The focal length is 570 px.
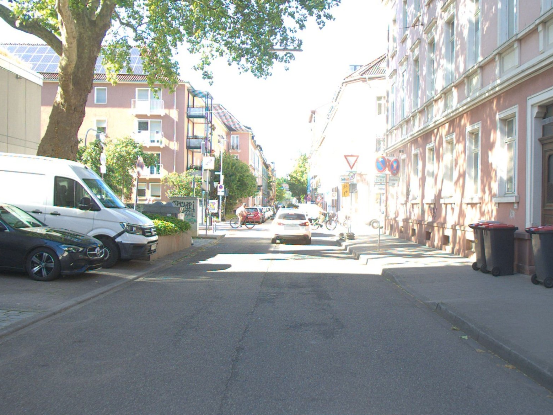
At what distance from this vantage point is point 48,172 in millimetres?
14429

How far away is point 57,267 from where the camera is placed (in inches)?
457

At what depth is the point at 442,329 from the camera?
760 cm

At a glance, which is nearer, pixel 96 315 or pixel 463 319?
pixel 463 319

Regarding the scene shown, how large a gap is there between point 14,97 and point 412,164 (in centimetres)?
1778

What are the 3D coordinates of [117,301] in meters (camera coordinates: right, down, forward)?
(-2.75, 1.54, 10.05)

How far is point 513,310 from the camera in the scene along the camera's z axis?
26.7 feet

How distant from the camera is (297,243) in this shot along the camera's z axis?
84.8 feet

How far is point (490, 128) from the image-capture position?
14671mm

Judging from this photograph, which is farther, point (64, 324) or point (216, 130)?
point (216, 130)

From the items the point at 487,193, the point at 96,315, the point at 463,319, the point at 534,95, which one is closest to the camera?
the point at 463,319

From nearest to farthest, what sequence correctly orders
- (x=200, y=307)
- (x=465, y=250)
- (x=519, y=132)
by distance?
(x=200, y=307)
(x=519, y=132)
(x=465, y=250)

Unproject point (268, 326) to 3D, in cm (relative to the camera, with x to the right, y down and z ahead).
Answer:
(-10, 149, 755)

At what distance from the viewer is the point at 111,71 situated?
2989 centimetres

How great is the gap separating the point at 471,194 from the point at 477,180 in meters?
0.43

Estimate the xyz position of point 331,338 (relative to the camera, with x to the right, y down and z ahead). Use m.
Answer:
(0.68, 1.54, 7.05)

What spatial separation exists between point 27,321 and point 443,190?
1465 centimetres

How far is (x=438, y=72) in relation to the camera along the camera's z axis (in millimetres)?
20130

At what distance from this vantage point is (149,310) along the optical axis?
8908mm

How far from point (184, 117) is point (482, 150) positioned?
41161mm

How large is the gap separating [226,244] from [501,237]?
15.4m

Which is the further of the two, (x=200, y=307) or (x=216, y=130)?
(x=216, y=130)

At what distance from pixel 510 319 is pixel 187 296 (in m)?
5.57
